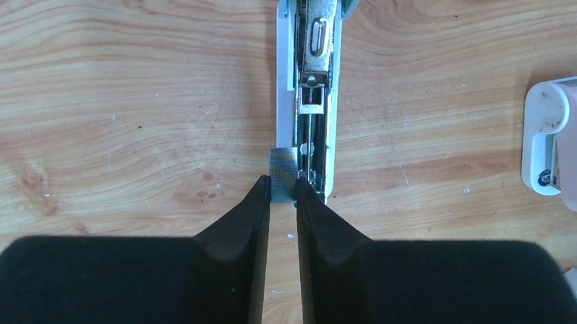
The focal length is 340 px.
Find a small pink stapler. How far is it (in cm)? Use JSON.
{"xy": [564, 138], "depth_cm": 15.6}
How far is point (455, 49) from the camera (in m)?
0.17
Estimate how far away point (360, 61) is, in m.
0.17
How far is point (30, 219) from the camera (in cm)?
18.2
